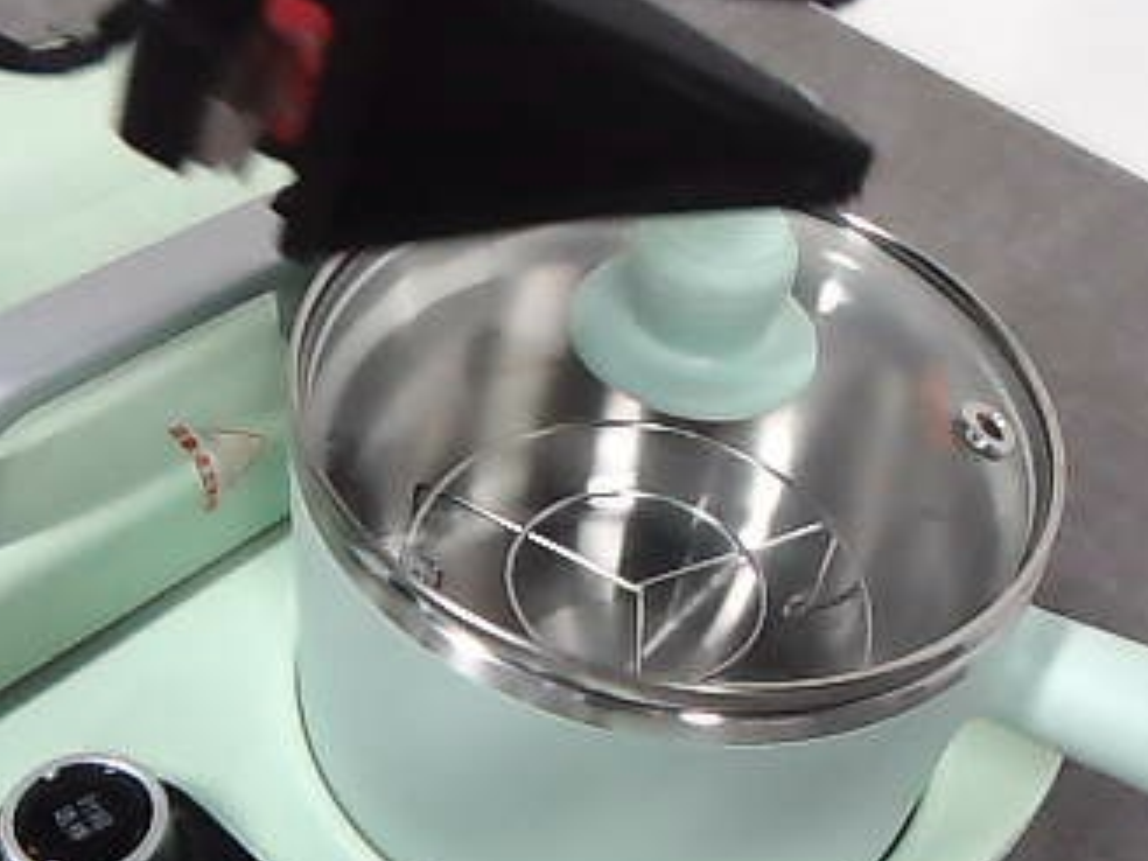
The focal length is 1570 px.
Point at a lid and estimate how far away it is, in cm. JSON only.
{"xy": [467, 428], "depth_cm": 36.3}
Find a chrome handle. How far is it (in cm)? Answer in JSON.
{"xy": [71, 334], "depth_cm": 33.4}
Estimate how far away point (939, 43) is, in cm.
71.6
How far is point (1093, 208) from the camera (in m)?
0.66
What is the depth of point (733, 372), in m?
0.29
